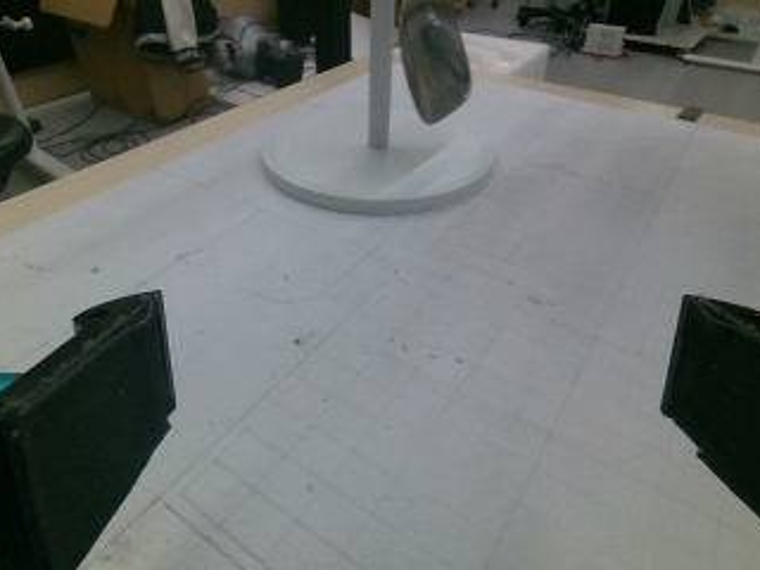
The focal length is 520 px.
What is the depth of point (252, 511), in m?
0.212
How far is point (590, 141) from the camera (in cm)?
50.7
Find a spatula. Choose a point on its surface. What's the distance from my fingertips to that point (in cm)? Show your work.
Where the fingertips would meet: at (409, 319), depth ≈ 11.4 cm
Spatula: at (433, 60), depth ≈ 38.0 cm
Forward = object depth − fingertip depth = 38.0 − 11.4 = 26.6 cm
Right of the fingertips ≈ 4.0 cm
Down from the fingertips ≈ -17.3 cm
Total distance = √(forward² + right² + down²) = √(26.6² + 4.0² + (-17.3)²) = 32.0 cm
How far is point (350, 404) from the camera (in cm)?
25.5
